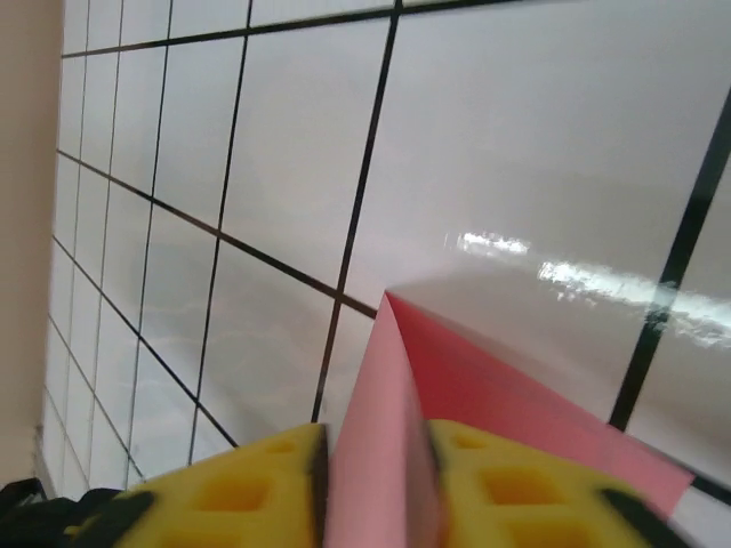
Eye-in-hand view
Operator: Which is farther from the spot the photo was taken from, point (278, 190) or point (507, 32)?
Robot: point (278, 190)
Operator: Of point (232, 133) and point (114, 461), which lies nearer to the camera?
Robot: point (232, 133)
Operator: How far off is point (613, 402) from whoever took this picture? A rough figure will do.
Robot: 104 millimetres
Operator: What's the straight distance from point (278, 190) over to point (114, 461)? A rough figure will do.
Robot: 314 millimetres
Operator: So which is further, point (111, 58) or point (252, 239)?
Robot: point (111, 58)
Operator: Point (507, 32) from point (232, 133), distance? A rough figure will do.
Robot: 150 millimetres
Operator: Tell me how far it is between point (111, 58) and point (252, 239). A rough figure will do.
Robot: 268 millimetres
